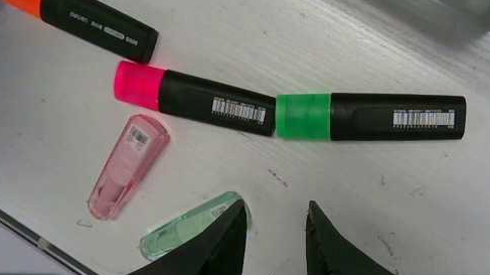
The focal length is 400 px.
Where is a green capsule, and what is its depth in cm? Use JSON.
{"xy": [186, 225], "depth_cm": 26.0}
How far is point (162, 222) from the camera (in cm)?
27.8
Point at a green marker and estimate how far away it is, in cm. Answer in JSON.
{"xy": [372, 116], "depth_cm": 21.8}
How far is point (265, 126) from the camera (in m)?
0.24
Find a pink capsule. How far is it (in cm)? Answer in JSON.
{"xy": [128, 167], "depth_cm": 26.0}
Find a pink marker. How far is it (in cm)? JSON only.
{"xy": [196, 94], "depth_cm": 23.7}
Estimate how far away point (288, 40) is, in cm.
23.3
